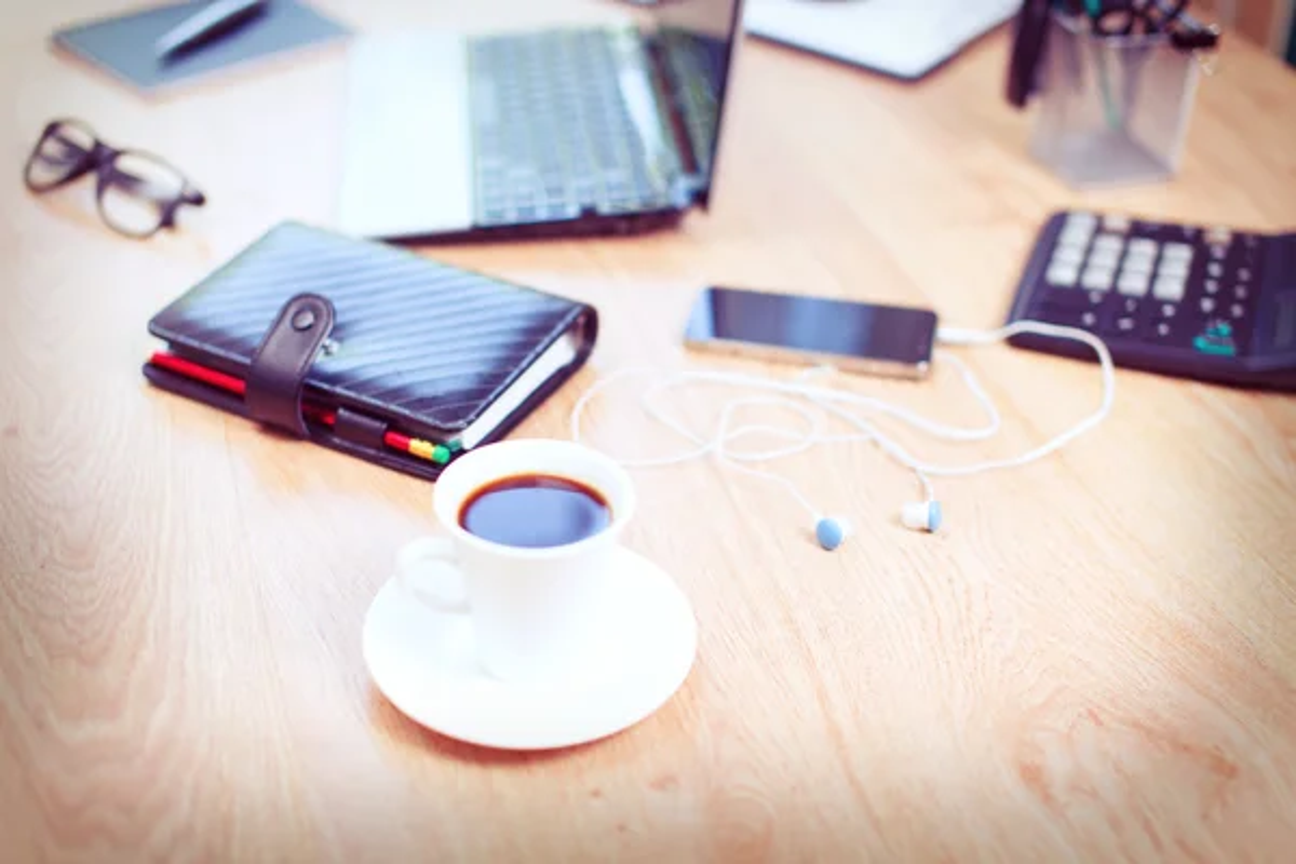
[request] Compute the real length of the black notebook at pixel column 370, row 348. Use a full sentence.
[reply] The physical length of the black notebook at pixel column 370, row 348 comes to roughly 19.4 cm.
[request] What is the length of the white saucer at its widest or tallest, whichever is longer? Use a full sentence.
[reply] The length of the white saucer is about 12.1 cm.
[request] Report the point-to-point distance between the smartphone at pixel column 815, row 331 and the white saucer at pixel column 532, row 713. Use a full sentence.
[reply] The segment joining the smartphone at pixel column 815, row 331 and the white saucer at pixel column 532, row 713 has a length of 29.3 cm.
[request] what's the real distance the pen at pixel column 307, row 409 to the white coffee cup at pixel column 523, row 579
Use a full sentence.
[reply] The segment joining the pen at pixel column 307, row 409 and the white coffee cup at pixel column 523, row 579 has a length of 20.7 cm.
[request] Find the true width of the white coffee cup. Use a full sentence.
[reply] For the white coffee cup, the width is 8.2 cm.
